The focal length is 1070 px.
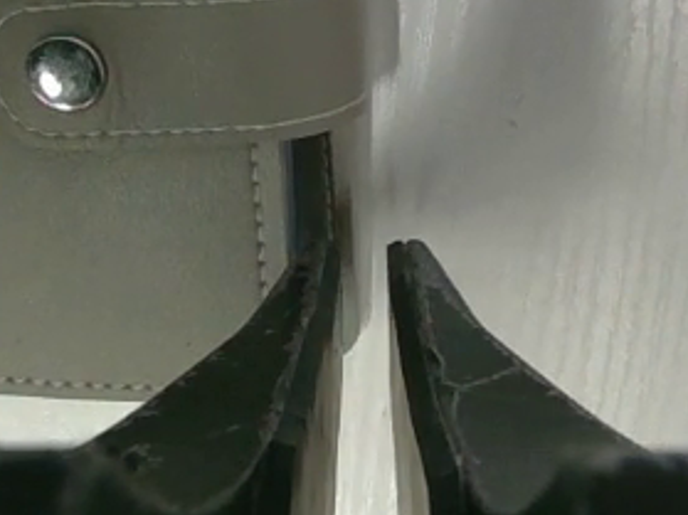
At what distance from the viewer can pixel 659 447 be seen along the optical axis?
17.2cm

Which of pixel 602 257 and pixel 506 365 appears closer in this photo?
pixel 506 365

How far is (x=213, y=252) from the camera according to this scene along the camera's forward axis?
0.145 metres

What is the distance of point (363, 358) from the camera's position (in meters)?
0.170

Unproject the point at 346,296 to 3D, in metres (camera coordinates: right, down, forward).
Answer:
(0.001, 0.005, 0.158)

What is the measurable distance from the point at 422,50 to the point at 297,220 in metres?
0.030

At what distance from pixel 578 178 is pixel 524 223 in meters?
0.011

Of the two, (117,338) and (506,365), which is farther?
(117,338)

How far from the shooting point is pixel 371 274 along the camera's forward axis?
0.536 ft

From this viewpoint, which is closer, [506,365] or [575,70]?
[506,365]

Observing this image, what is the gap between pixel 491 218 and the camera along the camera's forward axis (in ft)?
0.518

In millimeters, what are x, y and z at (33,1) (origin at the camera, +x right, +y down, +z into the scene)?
(-38, -31, 128)

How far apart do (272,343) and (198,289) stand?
1.81 inches

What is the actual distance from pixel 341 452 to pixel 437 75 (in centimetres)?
6.7

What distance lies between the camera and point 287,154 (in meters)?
0.138

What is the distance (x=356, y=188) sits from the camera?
0.503 feet

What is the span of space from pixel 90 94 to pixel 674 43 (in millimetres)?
78

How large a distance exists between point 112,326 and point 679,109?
0.085 meters

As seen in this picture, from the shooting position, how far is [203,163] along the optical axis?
0.139 metres

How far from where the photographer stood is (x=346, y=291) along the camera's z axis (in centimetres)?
15.8

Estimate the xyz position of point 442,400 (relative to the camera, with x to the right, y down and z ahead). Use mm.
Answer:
(8, 12, 90)
